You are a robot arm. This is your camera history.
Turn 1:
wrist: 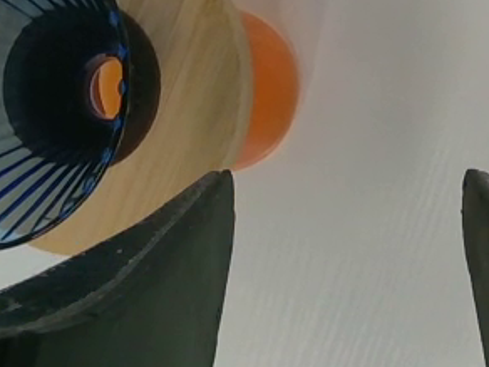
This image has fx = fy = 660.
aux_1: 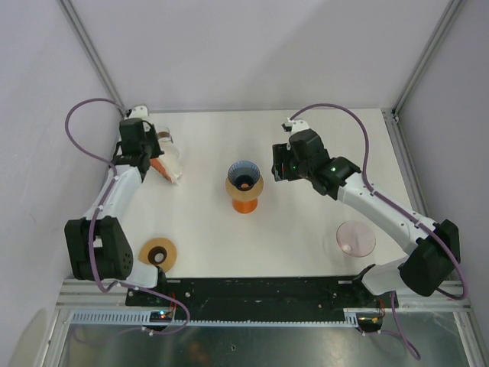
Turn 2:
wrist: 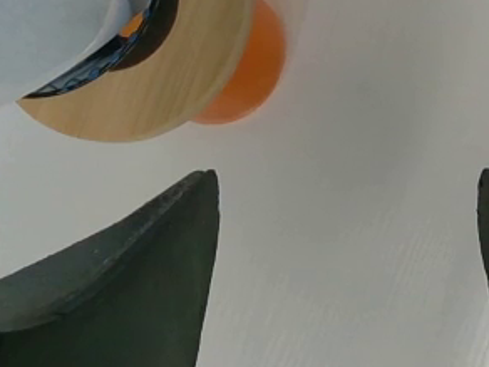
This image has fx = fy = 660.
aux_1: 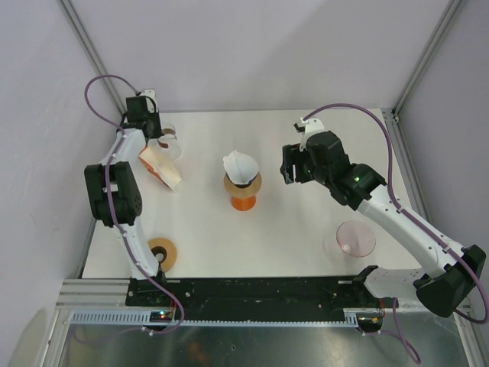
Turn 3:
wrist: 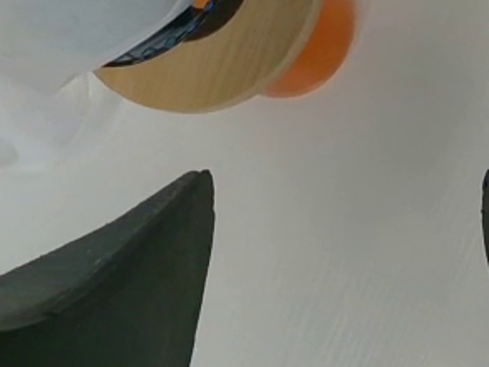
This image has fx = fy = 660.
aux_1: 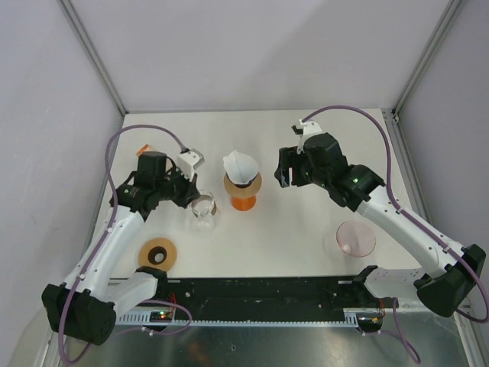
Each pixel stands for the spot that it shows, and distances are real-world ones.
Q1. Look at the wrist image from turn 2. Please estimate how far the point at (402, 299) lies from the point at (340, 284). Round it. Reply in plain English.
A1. The vector from the point at (402, 299) to the point at (340, 284) has a length of 4 centimetres.

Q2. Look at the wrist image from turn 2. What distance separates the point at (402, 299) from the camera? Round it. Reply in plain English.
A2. The estimated depth of the point at (402, 299) from the camera is 38 centimetres.

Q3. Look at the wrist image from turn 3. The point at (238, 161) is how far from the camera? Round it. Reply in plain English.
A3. From where the picture was taken, the point at (238, 161) is about 42 centimetres away.

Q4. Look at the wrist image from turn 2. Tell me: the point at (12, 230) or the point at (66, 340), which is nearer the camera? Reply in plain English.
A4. Measured from the camera, the closer of the point at (12, 230) and the point at (66, 340) is the point at (66, 340).

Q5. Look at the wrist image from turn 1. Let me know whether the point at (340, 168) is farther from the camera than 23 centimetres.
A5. Yep.

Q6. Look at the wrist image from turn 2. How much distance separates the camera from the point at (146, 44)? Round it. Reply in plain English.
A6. From where the picture was taken, the point at (146, 44) is about 28 centimetres away.

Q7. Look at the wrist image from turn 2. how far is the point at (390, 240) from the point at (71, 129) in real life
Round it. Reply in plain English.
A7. The actual distance between the point at (71, 129) and the point at (390, 240) is close to 19 centimetres.

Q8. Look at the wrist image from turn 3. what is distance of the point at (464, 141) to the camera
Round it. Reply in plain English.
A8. Relative to the camera, the point at (464, 141) sits at a depth of 37 centimetres.

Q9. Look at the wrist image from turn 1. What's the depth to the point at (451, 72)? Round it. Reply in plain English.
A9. The point at (451, 72) sits 33 centimetres from the camera.

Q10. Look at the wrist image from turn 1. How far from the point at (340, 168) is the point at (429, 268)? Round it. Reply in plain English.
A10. The vector from the point at (429, 268) to the point at (340, 168) has a length of 7 centimetres.

